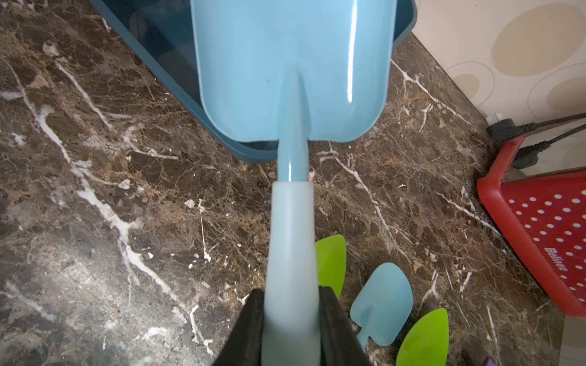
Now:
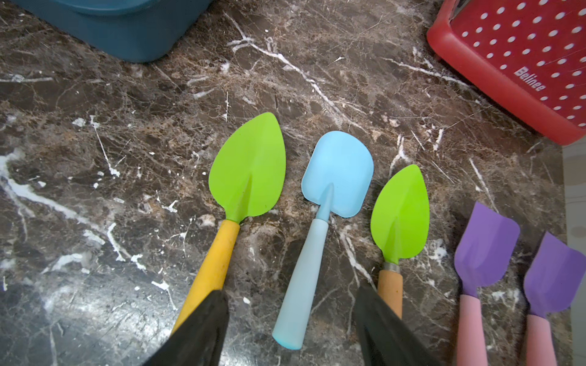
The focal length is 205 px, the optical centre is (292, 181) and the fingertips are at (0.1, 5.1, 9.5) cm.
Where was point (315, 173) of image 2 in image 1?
[364, 299]
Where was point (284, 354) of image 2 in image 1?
out of view
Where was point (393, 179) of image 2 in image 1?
[424, 319]
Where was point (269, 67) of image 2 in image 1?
[345, 182]
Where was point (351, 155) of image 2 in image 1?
[397, 290]
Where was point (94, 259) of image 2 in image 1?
[175, 335]
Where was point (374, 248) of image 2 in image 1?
out of view
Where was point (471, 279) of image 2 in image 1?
out of view
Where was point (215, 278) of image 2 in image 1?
out of view
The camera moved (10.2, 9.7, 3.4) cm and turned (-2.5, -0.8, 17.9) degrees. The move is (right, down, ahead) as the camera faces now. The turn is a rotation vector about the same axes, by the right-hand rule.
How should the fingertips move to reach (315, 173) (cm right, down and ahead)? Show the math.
Same point in image 1: (364, 299)
Lens distortion: small, but non-square pixels can throw off triangulation
Depth ≈ 21.9 cm
Right of the camera = (x - centre x) · depth / focal length = (315 - 292) · 21.9 / 205 = 2.5 cm
Down from the camera = (y - centre y) · depth / focal length = (173 - 181) · 21.9 / 205 = -0.9 cm
From the fingertips = (right, down, depth) - fingertips = (2.5, -0.9, 21.9) - (0.1, 5.1, 9.5) = (2.4, -6.0, 12.4) cm
Between the fingers? no
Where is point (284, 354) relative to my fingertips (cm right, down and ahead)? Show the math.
Same point in image 1: out of view, so can't triangulate
Depth ≈ 18.6 cm
Right of the camera ≈ -0.7 cm
Down from the camera ≈ 14.6 cm
From the fingertips = (right, down, depth) - fingertips = (-0.7, 14.6, 18.6) - (0.1, 5.1, 9.5) = (-0.8, 9.5, 9.1) cm
Between the fingers? no
